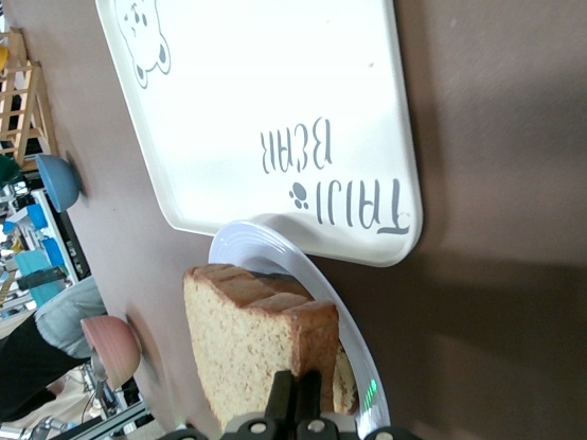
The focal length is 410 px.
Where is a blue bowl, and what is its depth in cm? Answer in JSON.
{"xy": [58, 173], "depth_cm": 90.0}
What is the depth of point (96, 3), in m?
0.419
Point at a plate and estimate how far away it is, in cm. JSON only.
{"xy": [251, 246], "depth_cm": 29.4}
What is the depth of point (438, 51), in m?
0.173
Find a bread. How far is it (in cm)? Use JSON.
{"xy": [255, 327], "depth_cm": 16.9}
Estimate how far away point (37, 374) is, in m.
1.562
